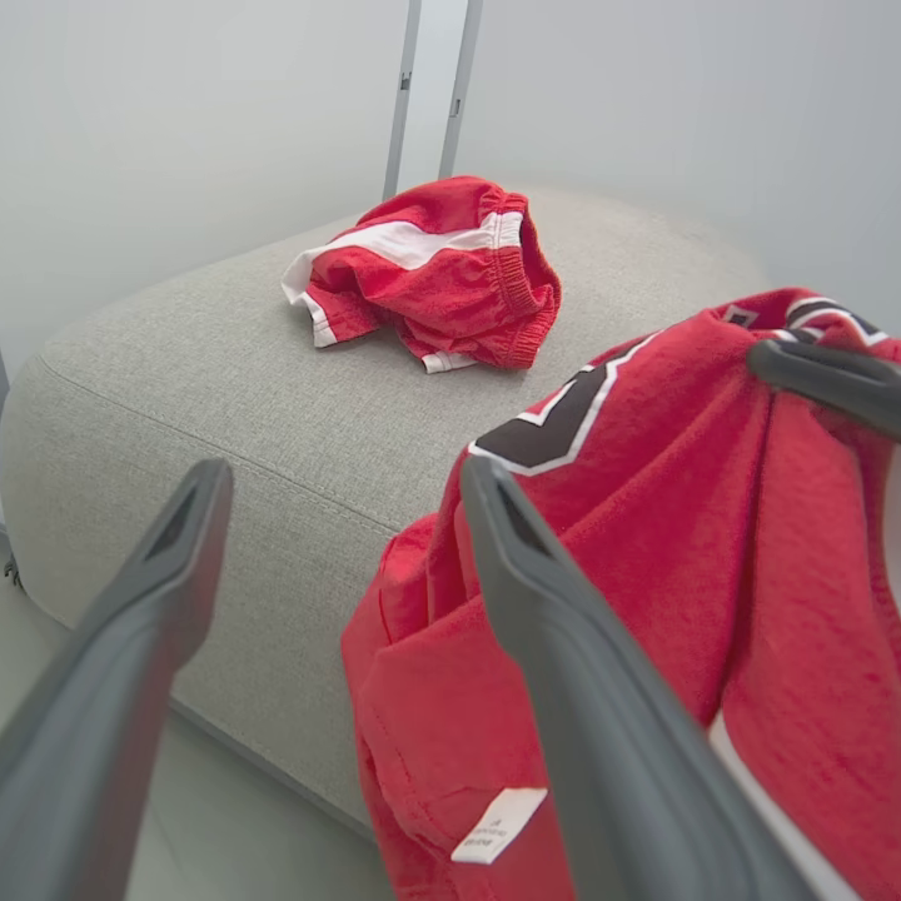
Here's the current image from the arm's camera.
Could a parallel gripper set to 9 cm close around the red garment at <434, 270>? No.
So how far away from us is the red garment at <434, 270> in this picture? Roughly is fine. Relative to the camera, the red garment at <434, 270> sits at a depth of 37 cm.
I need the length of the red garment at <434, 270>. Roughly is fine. The real-world length of the red garment at <434, 270> comes to approximately 19 cm.
